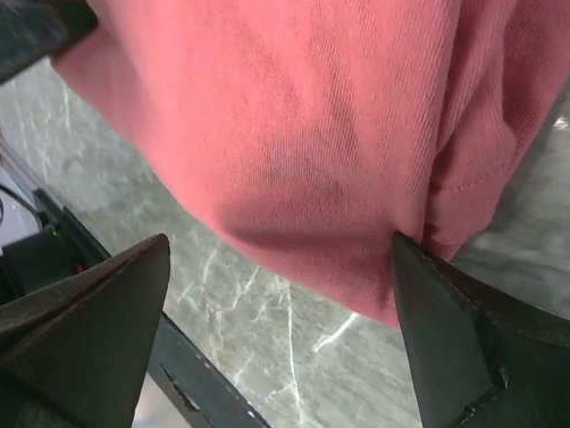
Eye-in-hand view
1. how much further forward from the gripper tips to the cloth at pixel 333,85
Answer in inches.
0.9
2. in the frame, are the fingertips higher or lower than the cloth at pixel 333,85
lower
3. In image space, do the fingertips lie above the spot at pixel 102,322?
yes
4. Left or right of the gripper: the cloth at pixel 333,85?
right
